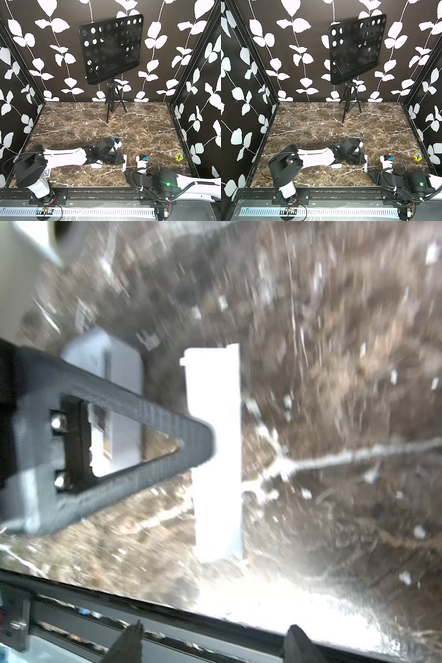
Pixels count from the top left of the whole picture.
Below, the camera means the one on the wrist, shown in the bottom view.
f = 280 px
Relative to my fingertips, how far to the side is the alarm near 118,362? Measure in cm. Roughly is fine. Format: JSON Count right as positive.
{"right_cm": -9}
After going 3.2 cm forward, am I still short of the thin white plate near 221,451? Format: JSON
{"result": true}
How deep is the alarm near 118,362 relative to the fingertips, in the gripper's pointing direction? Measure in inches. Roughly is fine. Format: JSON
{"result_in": 9}
